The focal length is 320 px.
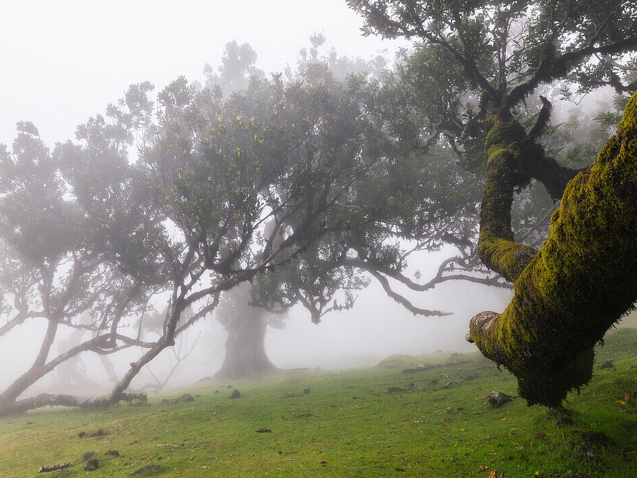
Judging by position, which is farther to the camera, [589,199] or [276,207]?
[276,207]

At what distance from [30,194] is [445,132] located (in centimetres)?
3128

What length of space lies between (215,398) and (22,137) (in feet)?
86.3

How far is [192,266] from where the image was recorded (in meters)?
23.4

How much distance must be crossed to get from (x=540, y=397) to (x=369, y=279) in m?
29.2

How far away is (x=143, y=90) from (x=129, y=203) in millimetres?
10170

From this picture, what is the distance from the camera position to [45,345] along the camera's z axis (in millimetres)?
23253

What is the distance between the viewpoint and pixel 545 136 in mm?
28787

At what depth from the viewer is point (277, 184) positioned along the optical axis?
2273 cm

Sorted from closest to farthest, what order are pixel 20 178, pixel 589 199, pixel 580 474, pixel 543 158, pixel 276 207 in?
pixel 589 199
pixel 580 474
pixel 543 158
pixel 276 207
pixel 20 178

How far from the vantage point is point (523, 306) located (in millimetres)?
3914

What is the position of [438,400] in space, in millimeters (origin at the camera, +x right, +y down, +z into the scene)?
(4649, 6274, 12788)

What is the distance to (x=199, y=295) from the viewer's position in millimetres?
21295

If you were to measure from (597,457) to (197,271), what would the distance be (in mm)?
19788

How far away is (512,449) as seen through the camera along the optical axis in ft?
21.0

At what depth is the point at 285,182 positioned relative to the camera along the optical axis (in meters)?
19.7

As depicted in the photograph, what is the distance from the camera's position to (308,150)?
66.6 ft

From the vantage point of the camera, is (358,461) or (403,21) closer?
(358,461)

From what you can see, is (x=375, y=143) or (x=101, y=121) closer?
(x=375, y=143)

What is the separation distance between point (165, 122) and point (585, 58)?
2450 centimetres

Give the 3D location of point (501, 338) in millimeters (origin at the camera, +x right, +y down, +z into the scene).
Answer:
(2452, 1337, 4475)

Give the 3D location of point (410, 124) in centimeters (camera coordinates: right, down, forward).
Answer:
(485, -612, 1744)

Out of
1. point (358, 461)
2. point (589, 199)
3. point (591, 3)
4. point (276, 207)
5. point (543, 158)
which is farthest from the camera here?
point (276, 207)
